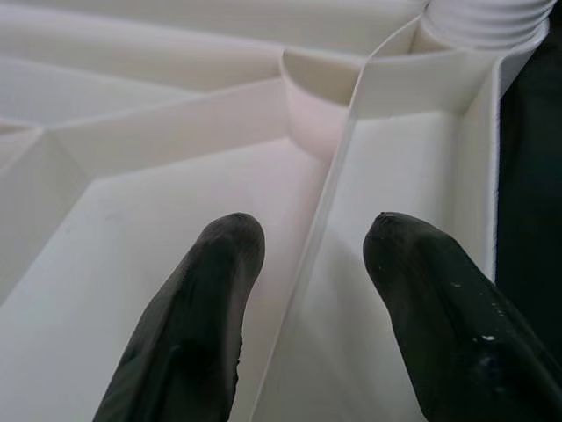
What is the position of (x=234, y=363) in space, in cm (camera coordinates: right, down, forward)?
(-0.9, 3.0, 7.0)

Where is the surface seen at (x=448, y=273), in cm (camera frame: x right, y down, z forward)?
(3.0, 1.2, 6.4)

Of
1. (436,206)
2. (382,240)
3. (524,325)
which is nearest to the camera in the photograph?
(524,325)

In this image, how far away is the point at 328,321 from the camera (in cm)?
11.6

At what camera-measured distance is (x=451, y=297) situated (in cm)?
6.1

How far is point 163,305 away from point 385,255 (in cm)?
5.2

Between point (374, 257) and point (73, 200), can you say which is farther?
point (73, 200)

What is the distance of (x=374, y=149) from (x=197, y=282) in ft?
0.432

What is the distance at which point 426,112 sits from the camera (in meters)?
0.185

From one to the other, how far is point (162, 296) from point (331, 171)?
0.097 metres

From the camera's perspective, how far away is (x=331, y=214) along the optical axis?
15.0cm

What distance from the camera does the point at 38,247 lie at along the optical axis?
0.178m

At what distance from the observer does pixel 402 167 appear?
168 millimetres

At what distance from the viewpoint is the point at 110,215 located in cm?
18.8

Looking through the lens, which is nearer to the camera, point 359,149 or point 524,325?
point 524,325

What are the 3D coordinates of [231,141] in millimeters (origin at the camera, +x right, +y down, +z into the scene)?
(-27, -37, 196)

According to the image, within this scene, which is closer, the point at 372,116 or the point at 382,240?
the point at 382,240

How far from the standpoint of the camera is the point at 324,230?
14.2 cm

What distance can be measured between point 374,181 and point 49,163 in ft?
0.535

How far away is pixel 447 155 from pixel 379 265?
0.100 meters

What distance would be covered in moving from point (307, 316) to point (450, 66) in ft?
0.432

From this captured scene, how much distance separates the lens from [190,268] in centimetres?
7.1

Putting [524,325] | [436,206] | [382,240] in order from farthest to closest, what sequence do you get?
1. [436,206]
2. [382,240]
3. [524,325]
